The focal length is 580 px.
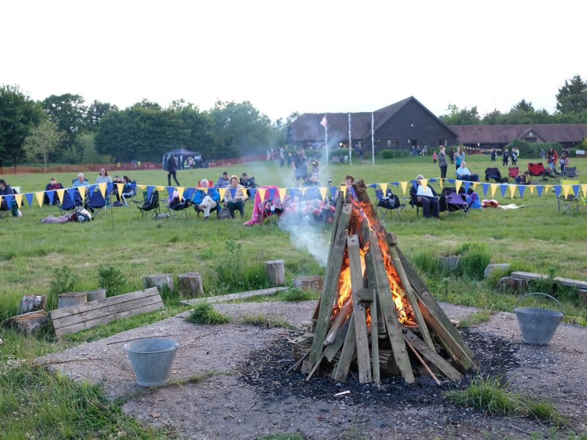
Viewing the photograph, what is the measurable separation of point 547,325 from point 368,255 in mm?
1937

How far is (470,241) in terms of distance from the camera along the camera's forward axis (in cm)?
1111

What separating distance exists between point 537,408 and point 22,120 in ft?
241

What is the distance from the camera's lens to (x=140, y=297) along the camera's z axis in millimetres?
7336

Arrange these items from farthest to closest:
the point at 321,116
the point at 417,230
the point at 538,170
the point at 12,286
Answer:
1. the point at 321,116
2. the point at 538,170
3. the point at 417,230
4. the point at 12,286

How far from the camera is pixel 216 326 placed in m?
6.57

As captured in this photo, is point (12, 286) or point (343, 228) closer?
point (343, 228)

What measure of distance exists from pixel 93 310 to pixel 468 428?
4482 millimetres

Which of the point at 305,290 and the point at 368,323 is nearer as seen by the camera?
the point at 368,323

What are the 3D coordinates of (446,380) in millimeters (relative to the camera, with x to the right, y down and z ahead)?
(1250, 1313, 4775)

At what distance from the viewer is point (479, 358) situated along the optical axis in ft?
17.3

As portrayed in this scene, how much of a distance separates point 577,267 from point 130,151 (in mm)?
70944

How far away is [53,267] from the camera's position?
10.2 m

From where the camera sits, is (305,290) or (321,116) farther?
(321,116)

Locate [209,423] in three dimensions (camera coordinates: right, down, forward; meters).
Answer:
(-0.60, 1.46, 4.18)

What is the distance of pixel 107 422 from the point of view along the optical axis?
4.20 meters

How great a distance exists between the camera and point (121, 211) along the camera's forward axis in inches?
755

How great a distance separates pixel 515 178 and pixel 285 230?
15051 millimetres

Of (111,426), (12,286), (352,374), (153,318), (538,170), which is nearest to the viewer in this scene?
(111,426)

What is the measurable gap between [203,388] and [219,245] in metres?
7.22

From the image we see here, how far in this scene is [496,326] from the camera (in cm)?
634

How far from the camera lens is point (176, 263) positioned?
33.6ft

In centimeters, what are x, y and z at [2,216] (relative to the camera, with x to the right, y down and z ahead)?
(-913, -10, 1844)
